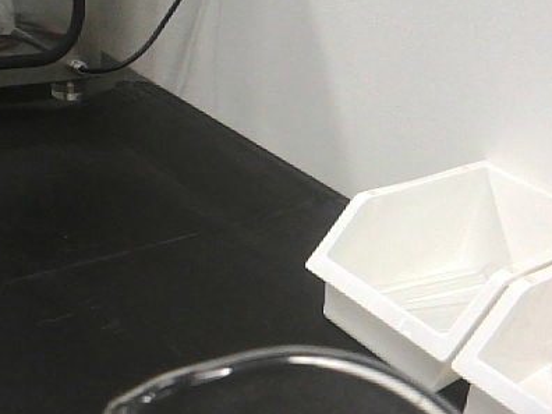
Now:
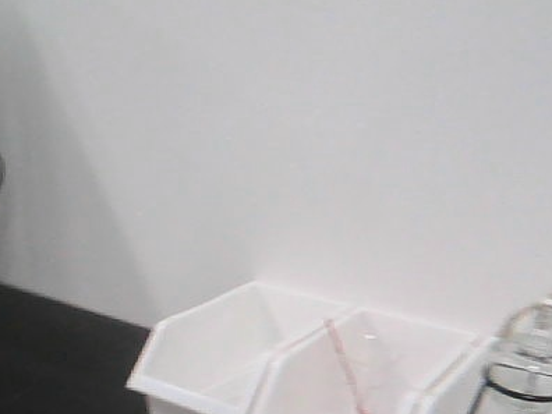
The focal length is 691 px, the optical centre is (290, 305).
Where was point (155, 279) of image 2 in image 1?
[355, 131]
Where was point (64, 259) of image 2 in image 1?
[252, 84]
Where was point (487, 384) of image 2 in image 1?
out of view
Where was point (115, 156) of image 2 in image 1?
out of view
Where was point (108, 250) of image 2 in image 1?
[306, 82]
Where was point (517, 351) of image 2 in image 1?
out of view
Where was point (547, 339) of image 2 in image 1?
out of view
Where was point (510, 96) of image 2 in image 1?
out of view
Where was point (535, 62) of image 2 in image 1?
out of view
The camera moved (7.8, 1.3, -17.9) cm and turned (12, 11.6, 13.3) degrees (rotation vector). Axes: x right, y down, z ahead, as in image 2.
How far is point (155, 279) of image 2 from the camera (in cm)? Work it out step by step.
Same point in image 1: (355, 131)
Lens distortion: small
Corrected for the turn = (355, 131) rotated by (-12, -11.6, -13.3) degrees = (191, 284)
Disparity in x = 191 − 155 = 36 px
Pixels from centre = 191 − 290 = -99 px
Depth = (focal length × move right − pixels from centre × move ahead) / disparity = (691 × 7.8 − (-99) × (-17.9)) / 36 = (5389.8 − 1772.1) / 36 = 3617.7 / 36 = 100.5 cm
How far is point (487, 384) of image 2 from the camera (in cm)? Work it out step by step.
Same point in image 1: out of view, so can't triangulate
Depth ≈ 64.1 cm
